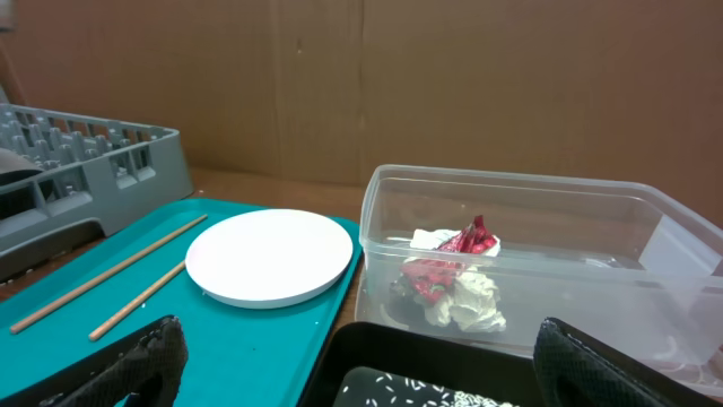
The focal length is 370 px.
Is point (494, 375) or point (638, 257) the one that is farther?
point (638, 257)

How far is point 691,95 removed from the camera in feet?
1.56

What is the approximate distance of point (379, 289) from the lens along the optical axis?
31.8 cm

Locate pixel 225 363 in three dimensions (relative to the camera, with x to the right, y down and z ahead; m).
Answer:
(-0.110, 0.133, 0.301)

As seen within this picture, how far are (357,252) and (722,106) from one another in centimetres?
50.9

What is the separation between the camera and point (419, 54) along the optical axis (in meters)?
0.53

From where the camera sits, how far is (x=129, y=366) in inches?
2.87

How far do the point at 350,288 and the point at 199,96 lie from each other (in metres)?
0.47

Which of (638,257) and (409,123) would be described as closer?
(638,257)

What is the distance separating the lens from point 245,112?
0.64 m

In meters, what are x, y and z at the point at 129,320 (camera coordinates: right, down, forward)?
(-0.213, 0.111, 0.339)

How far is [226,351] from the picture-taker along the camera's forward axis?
313mm

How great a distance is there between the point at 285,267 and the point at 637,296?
12.87 inches

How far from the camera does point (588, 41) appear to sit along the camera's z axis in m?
0.48

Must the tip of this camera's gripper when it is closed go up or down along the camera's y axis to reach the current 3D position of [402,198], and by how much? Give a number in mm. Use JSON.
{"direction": "up", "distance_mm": 39}

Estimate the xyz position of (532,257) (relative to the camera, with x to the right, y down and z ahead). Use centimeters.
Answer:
(21.3, 6.8, 44.6)

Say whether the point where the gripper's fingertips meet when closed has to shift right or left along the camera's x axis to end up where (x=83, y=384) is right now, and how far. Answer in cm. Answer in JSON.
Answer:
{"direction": "left", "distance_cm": 4.6}

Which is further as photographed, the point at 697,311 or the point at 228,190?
the point at 228,190

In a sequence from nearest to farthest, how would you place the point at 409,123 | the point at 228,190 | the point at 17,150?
the point at 409,123, the point at 228,190, the point at 17,150

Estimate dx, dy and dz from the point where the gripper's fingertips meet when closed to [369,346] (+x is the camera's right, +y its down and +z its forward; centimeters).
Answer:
(1.0, 8.2, 20.1)

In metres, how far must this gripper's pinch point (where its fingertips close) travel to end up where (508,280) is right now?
0.23

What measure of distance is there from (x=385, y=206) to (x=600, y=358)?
0.38 meters

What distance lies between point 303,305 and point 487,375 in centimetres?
17.9

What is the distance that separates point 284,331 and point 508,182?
0.975ft

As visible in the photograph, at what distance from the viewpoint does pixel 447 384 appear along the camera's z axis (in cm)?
28.6

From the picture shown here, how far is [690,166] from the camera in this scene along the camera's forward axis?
0.51 meters

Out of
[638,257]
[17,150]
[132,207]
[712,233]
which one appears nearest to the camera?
[712,233]
